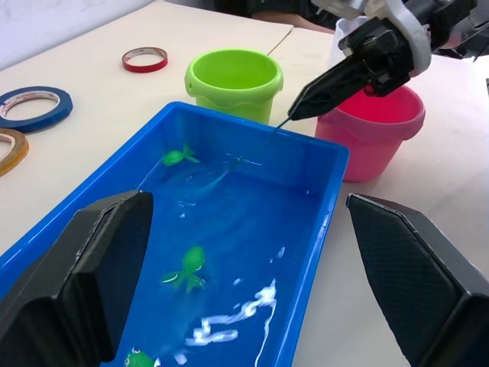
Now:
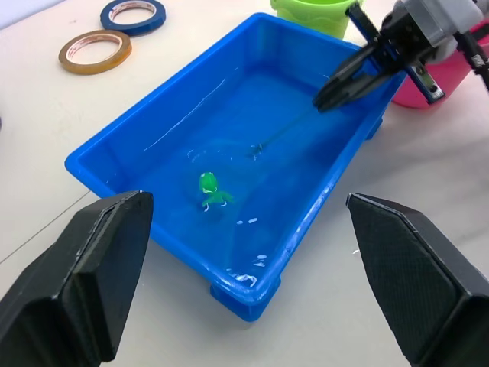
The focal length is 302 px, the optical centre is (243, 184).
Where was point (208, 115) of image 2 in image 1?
hidden
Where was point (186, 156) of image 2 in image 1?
hidden
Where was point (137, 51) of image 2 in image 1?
[35, 150]
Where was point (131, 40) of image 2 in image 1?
[28, 137]
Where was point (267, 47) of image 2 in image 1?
[188, 136]
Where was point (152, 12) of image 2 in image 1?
[55, 102]
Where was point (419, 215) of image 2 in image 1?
on the gripper
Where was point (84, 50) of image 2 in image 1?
out of view
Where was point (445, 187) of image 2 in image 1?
hidden
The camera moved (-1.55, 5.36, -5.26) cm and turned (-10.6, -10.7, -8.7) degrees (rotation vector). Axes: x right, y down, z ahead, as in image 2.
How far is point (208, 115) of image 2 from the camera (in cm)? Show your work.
Same point in image 1: hidden, so can't triangulate
Depth ≈ 35.0 cm
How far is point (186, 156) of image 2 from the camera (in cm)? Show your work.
Same point in image 1: hidden, so can't triangulate
Depth ≈ 31.8 cm
